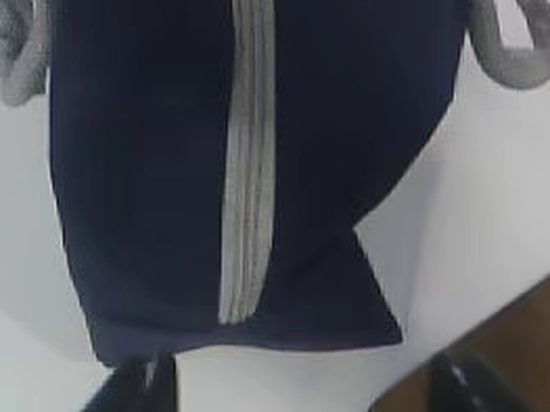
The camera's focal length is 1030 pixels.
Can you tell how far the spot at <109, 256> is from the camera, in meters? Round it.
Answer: About 0.33 meters.
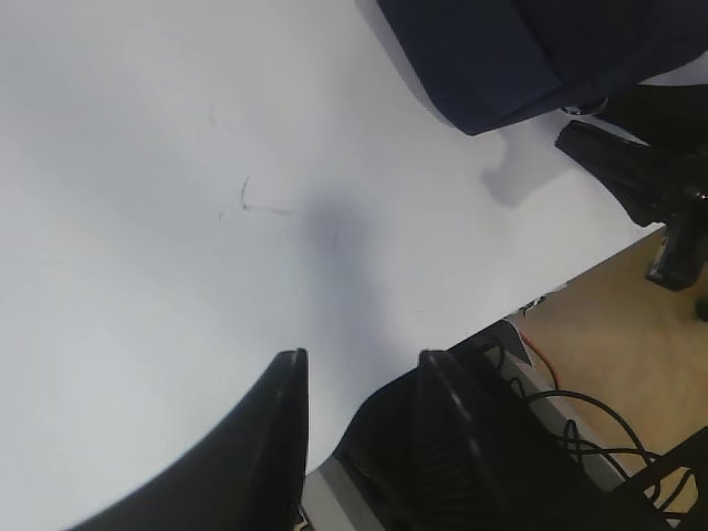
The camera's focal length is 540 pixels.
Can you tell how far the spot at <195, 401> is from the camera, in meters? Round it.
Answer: About 0.35 meters.
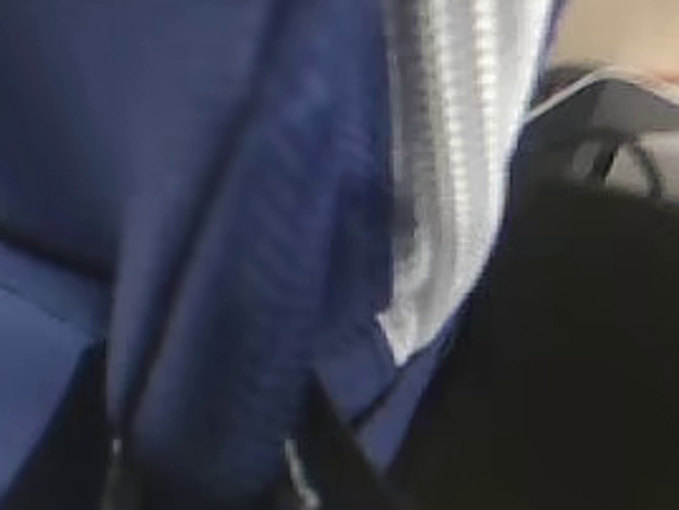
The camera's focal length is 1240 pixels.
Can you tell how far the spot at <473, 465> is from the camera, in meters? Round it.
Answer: About 0.75 meters.
